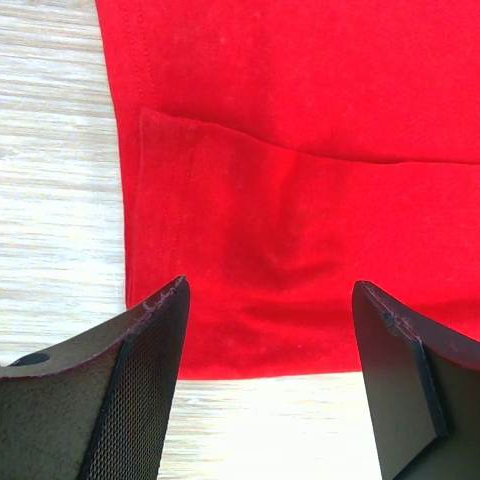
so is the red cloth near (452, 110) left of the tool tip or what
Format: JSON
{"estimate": false}
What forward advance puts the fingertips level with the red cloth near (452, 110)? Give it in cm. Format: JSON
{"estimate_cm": 9.4}
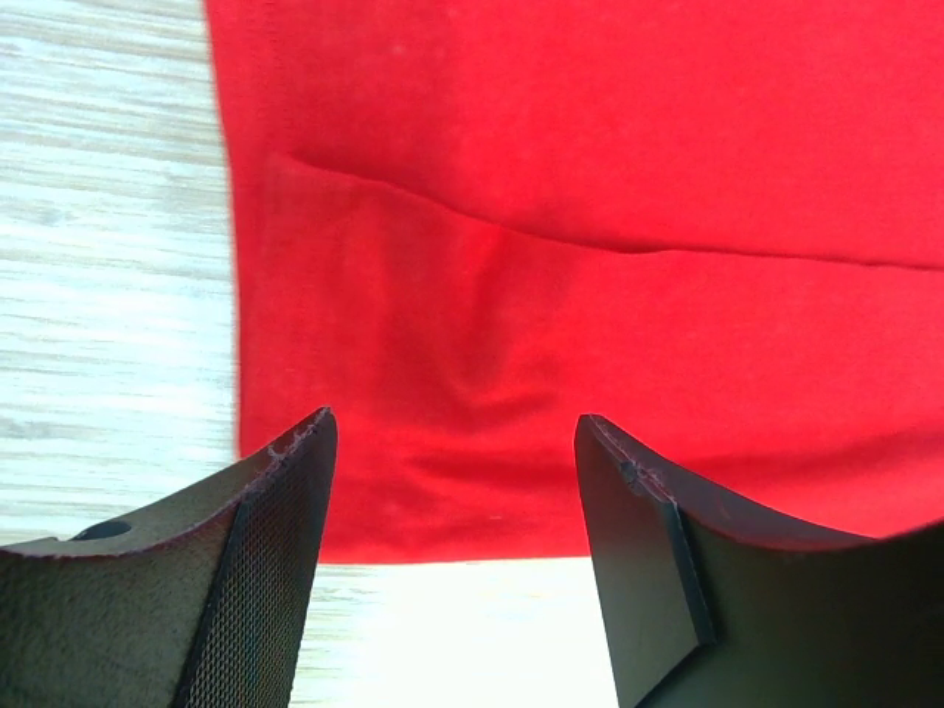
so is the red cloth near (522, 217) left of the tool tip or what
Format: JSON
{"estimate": false}
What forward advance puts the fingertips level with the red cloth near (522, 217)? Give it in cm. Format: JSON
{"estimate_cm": 7.3}
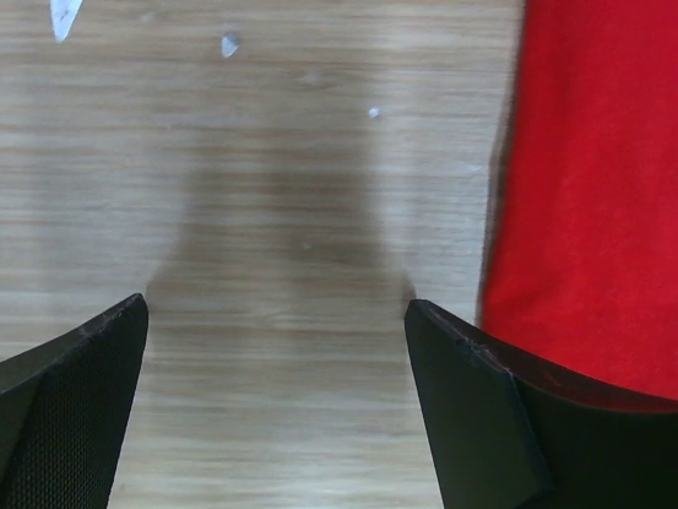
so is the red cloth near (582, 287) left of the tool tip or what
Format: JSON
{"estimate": false}
